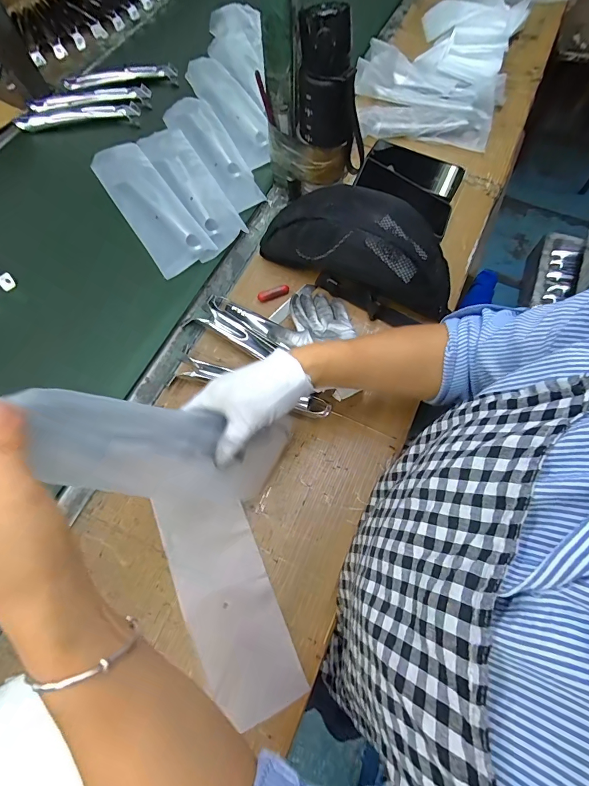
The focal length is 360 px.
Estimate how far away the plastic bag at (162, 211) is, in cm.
59.4
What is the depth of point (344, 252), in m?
0.472
